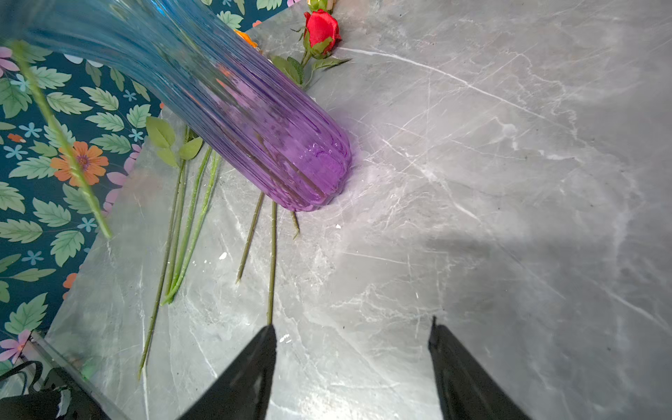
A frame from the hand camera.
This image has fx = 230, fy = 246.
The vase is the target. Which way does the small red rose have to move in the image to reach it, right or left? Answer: left
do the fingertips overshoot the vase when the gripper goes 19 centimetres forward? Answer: Yes.
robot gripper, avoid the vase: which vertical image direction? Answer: down
